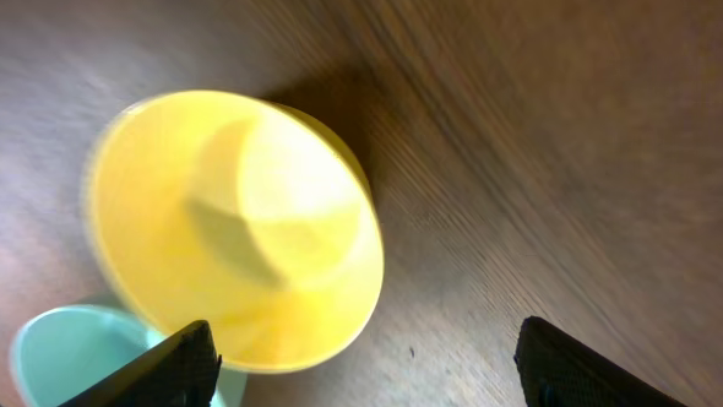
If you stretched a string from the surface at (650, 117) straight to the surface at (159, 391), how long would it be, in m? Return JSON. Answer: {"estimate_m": 0.18}
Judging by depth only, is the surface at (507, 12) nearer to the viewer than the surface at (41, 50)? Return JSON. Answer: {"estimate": true}
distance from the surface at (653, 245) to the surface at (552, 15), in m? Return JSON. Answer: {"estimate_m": 0.11}
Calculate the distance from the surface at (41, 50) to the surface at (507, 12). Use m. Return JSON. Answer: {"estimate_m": 0.22}
